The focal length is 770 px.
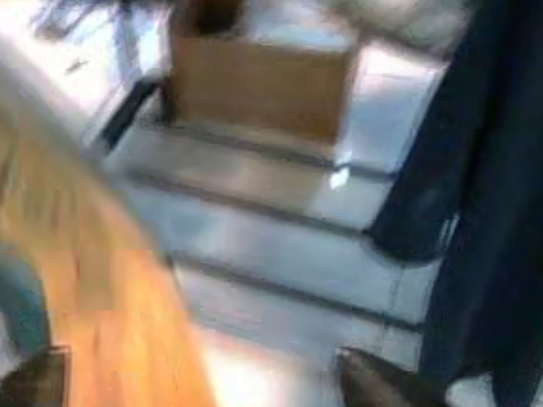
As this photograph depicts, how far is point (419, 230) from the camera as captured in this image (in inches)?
20.74

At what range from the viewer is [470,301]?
0.57 m

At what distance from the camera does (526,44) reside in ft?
1.48

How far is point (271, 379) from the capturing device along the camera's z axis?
3.299ft

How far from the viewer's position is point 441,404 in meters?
0.10

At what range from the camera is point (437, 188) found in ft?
1.66

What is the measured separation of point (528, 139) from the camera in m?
0.48

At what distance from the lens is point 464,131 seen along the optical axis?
1.586 feet
